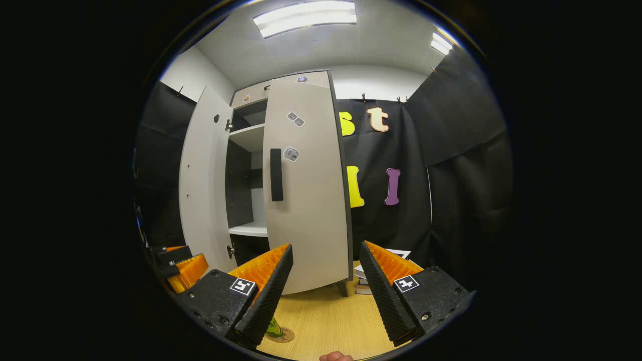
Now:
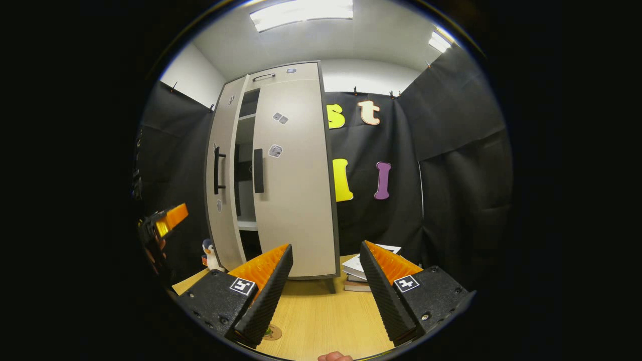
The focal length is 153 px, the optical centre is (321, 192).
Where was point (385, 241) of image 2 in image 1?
[394, 246]
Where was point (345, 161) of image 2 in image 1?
[356, 168]
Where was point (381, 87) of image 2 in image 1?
[388, 94]
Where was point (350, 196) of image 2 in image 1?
[361, 203]
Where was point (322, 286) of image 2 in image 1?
[335, 290]
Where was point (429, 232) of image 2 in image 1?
[437, 237]
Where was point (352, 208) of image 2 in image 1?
[363, 214]
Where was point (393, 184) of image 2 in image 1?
[403, 190]
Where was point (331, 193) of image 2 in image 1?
[346, 199]
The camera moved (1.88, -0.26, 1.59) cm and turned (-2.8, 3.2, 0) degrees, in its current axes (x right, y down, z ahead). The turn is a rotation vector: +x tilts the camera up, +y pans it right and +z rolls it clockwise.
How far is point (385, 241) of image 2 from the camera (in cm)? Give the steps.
In image 1: (394, 246)
Lens distortion: too large to triangulate
Depth ≈ 105.9 cm
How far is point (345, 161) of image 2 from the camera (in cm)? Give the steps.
In image 1: (356, 168)
Lens distortion: small
Corrected for the turn = (356, 168) rotated by (2.8, -3.2, 0) degrees = (347, 161)
Disparity in x = 347 − 345 = 2 px, too small to triangulate
Depth ≈ 101.3 cm
